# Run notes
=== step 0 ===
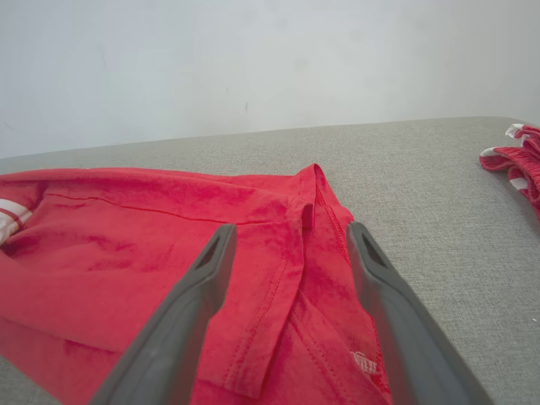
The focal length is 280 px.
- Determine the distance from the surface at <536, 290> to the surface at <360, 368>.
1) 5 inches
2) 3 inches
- 1
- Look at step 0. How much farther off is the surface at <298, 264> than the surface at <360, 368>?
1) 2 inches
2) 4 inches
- 1
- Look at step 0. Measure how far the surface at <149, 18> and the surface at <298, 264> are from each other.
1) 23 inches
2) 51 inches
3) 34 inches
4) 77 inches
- 1
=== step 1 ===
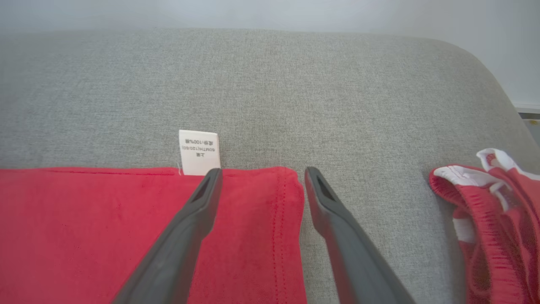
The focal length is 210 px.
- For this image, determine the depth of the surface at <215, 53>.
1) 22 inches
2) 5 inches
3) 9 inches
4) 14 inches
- 3
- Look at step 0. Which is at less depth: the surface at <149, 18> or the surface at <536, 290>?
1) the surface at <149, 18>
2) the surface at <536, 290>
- 2
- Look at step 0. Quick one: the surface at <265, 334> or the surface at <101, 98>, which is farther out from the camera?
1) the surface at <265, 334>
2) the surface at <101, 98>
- 2
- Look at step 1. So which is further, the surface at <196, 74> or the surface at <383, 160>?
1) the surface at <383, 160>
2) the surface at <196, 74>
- 2
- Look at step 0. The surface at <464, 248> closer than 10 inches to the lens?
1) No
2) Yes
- 2
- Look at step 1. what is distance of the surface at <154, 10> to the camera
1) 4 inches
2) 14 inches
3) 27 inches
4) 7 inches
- 2
